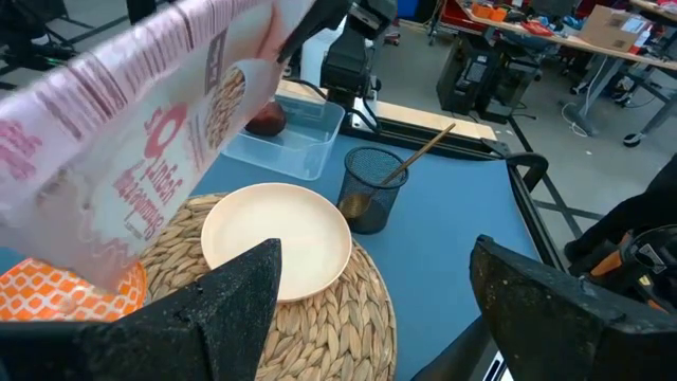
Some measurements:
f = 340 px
The vertical direction in the picture that takes the cream dish located at (302, 233) to the wooden spoon located at (412, 159) is up.
In the frame, the cream dish located at (302, 233) relative to the wooden spoon located at (412, 159) is on the left.
